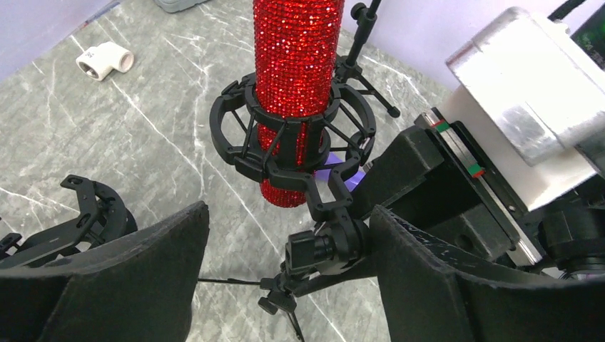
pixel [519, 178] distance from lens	12.4 centimetres.
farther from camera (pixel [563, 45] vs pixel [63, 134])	Pixel [63, 134].
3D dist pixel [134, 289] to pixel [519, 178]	14.3 centimetres.
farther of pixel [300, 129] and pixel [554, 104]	Pixel [300, 129].
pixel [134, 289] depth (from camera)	8.0 centimetres.
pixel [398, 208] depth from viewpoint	17.2 centimetres.
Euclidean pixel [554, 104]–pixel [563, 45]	1.5 centimetres.
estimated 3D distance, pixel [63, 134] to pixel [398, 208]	44.5 centimetres.
